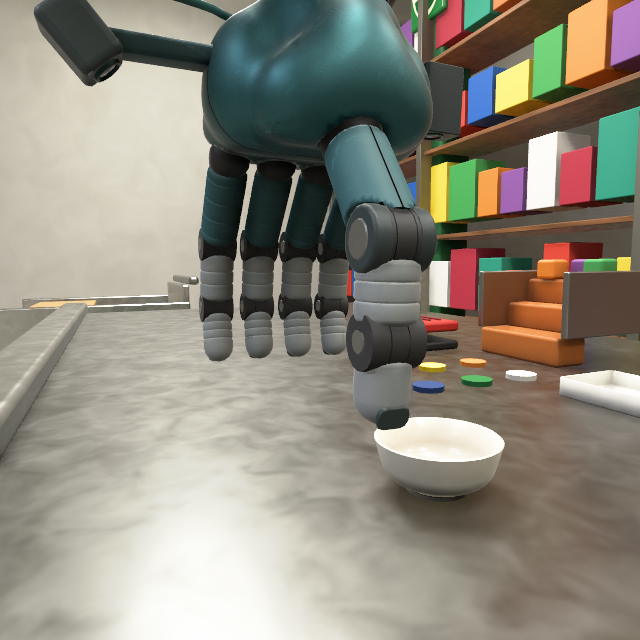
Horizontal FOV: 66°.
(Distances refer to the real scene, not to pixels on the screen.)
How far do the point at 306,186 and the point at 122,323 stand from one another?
68.91 inches

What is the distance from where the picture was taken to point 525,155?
15.457ft

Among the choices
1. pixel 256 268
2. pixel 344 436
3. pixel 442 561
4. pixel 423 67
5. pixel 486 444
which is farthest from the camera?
pixel 344 436

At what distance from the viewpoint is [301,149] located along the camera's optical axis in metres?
0.202

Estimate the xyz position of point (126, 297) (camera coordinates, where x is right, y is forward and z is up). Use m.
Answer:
(-1.423, 3.624, 0.165)

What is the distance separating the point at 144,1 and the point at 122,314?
13.780 ft

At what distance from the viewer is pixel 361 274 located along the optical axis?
16.1 cm

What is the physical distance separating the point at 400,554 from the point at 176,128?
5.431 meters

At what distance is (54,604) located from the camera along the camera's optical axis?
0.995ft

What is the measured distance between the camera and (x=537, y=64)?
287.2 cm

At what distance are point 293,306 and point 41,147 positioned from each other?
534.6 cm

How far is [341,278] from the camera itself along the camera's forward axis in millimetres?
287

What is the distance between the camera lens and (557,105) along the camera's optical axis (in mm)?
2677

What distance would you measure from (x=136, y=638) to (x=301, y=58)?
0.994 feet

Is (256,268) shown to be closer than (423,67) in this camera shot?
No

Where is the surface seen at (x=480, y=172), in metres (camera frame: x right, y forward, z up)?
(1.094, 3.358, 1.005)

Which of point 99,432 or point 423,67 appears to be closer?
point 423,67

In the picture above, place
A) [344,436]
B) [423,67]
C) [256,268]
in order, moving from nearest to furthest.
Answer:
[423,67] < [256,268] < [344,436]

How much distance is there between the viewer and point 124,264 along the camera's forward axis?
5.030 meters

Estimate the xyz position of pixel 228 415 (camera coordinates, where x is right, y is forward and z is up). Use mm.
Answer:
(-127, 686, -133)

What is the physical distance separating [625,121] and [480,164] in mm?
1086

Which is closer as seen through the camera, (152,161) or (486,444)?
(486,444)

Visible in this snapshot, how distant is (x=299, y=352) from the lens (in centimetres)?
28.0
